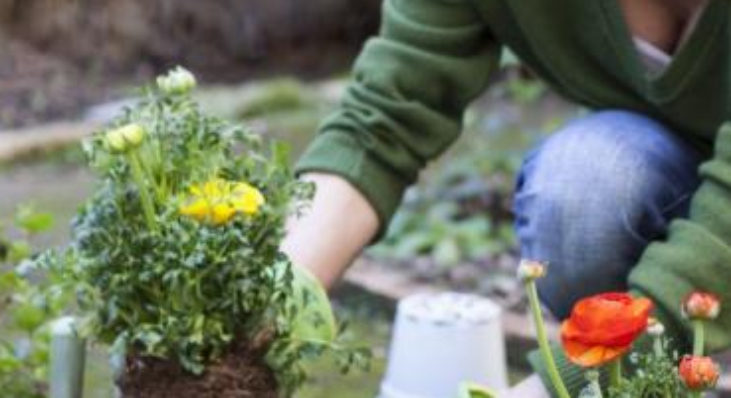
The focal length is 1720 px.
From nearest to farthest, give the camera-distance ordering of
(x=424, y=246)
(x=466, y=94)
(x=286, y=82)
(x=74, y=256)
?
(x=74, y=256), (x=466, y=94), (x=424, y=246), (x=286, y=82)

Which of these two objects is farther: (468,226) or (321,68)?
(321,68)

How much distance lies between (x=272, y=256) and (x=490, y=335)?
0.73 metres

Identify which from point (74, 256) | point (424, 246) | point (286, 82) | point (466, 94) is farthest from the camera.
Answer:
point (286, 82)

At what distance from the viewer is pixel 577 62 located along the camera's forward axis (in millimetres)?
2214

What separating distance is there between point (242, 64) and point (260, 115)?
0.77 meters

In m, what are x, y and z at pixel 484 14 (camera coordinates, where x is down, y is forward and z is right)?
(-0.23, 2.19, 0.15)

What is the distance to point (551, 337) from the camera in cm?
265

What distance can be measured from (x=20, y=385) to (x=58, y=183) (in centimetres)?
199

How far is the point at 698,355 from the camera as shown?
5.26ft

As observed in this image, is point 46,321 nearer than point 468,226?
Yes

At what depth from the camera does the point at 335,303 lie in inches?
127

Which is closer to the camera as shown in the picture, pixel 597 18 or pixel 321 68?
pixel 597 18

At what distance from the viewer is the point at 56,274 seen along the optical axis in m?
1.89

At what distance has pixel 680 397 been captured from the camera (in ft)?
5.77

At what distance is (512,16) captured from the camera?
2.18m

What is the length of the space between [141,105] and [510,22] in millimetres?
533

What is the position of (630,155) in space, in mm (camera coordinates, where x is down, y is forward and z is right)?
(-53, 2105, 326)

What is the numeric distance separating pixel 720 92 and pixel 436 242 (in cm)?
142

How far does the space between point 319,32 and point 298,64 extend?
0.41 feet

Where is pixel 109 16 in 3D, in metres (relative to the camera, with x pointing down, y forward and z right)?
(-0.58, 5.47, -0.81)

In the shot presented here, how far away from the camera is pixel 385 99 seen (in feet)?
6.99

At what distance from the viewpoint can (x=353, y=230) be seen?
2.11 m
